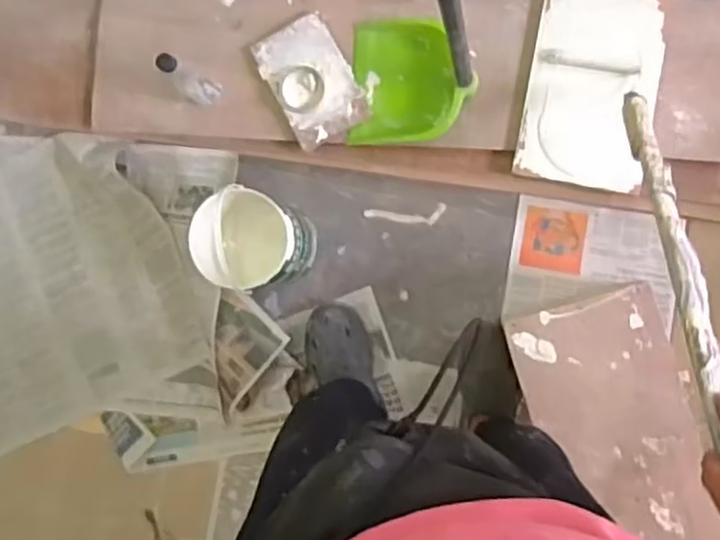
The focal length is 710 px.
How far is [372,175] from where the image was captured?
1.412 m

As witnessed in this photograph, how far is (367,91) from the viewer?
4.415 feet

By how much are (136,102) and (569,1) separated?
0.878 metres

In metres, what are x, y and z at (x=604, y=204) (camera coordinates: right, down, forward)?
(0.457, -0.122, 1.270)

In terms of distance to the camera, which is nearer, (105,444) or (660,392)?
(660,392)

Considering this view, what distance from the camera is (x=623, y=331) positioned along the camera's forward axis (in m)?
1.067

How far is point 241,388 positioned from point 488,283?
0.511m

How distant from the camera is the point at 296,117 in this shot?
135.6 centimetres

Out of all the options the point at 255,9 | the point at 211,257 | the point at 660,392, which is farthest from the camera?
the point at 255,9

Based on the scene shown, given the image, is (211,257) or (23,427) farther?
(23,427)

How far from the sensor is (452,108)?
1278 mm

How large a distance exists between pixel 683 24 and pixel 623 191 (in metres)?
0.343

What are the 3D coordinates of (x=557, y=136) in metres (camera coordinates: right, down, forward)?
(0.365, -0.244, 1.250)

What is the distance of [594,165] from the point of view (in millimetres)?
1242

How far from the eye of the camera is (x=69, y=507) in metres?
1.582

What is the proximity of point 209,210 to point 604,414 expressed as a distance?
72.4cm

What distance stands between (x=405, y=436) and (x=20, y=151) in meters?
1.293

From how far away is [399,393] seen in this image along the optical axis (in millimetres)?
1378

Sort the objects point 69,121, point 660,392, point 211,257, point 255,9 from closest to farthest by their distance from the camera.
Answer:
point 660,392 < point 211,257 < point 255,9 < point 69,121

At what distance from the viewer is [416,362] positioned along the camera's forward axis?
54.62 inches

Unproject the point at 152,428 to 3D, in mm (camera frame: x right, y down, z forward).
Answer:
(-404, 309, 1494)

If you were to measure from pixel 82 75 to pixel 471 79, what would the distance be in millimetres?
819

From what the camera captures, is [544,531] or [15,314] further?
[15,314]
